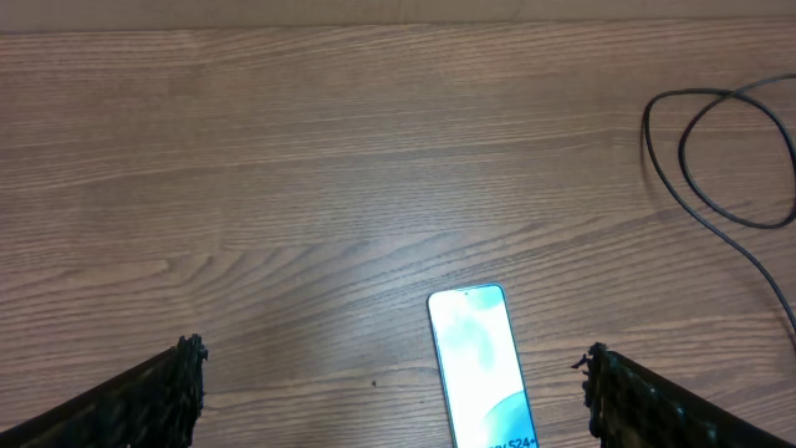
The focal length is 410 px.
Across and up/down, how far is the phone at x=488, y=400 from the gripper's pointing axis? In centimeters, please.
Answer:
8.1 cm to the right, then 23.2 cm down
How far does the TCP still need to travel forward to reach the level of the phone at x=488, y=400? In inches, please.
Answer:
7.4 in
